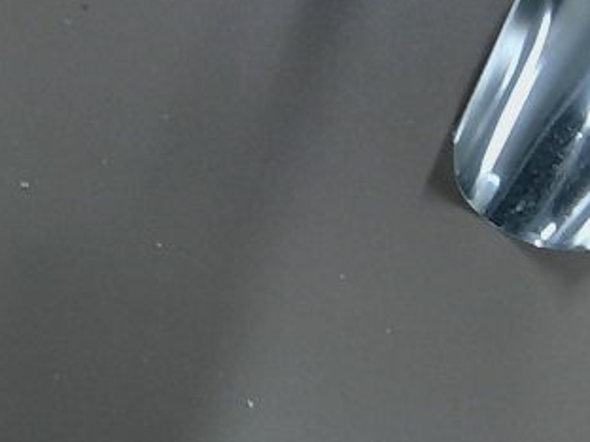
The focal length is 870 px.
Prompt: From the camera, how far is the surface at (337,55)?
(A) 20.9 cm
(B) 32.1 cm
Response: B

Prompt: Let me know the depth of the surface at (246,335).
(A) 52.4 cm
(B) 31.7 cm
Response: B

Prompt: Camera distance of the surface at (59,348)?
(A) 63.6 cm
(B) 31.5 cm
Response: B

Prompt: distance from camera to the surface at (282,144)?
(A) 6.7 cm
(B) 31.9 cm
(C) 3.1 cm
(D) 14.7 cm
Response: B

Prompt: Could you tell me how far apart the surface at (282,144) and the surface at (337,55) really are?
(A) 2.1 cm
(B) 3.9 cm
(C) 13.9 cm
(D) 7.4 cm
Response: B

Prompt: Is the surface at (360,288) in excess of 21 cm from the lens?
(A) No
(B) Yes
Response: B

